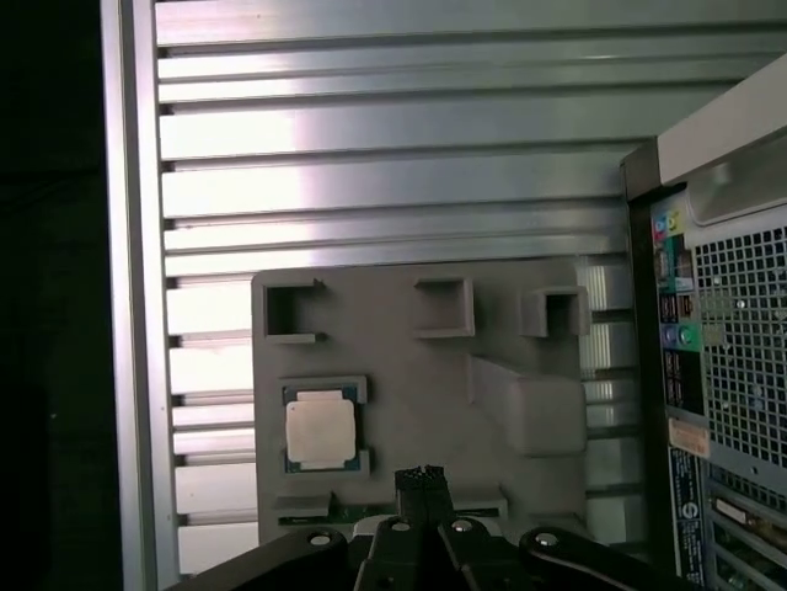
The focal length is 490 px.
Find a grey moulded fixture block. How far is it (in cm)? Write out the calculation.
Location: (556, 320)
Opposite edges: (519, 311), (589, 311)
Apparent span = 589 - 519 = 70 px
Physical span: about 4.3 cm
Depth = focal length * physical span / apparent span = 490 * 4.3 / 70 = 30.1 cm
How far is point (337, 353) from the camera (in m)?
0.324
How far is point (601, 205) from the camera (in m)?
0.338
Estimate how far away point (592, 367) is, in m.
0.333
